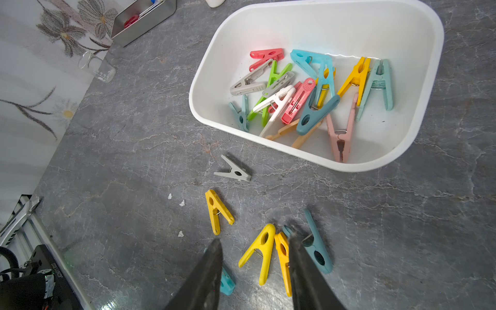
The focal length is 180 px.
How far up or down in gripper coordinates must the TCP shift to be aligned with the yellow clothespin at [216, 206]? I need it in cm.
down: 8.1 cm

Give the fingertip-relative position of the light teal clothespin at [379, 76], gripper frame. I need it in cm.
right: 14.2 cm, up: 6.9 cm, forward: 14.8 cm

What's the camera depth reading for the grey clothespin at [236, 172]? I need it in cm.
24.2 cm

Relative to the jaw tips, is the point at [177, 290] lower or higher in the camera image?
lower

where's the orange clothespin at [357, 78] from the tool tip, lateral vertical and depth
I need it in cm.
right: 12.3 cm, up: 6.7 cm, forward: 16.0 cm

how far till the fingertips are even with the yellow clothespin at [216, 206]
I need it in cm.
11.8 cm

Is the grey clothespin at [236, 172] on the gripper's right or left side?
left

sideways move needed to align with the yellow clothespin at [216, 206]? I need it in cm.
left: 4.9 cm

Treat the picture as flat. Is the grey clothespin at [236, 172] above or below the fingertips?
above

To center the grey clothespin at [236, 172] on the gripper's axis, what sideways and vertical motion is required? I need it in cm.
left: 2.2 cm, down: 4.6 cm

